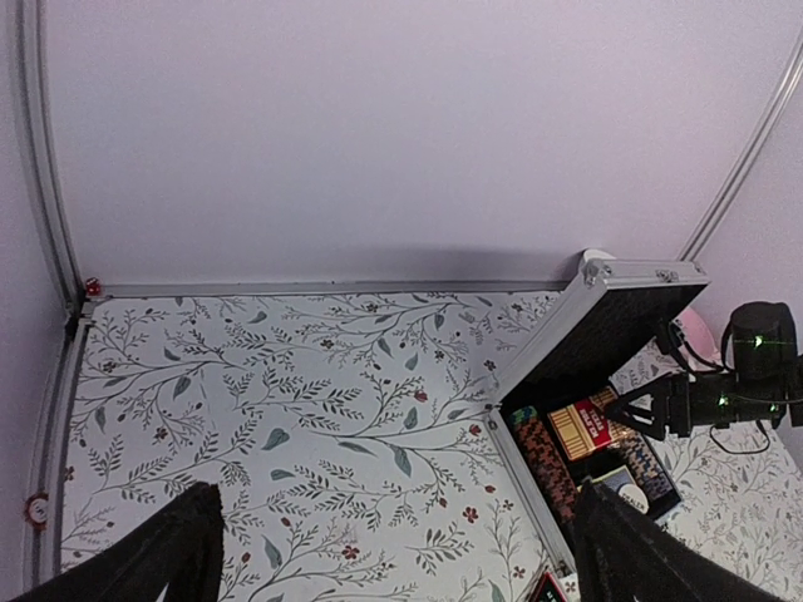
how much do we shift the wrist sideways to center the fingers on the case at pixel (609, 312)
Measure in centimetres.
Lining my fingers up with the case takes a sideways move of 19.1 cm right.
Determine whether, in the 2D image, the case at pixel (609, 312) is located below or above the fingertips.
In the 2D image, the case at pixel (609, 312) is above the fingertips.
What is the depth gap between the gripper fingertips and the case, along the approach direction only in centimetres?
Ignoring sideways offset, the case is ahead of the fingertips along the approach axis by 25.4 cm.
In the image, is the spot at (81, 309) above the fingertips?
Yes.
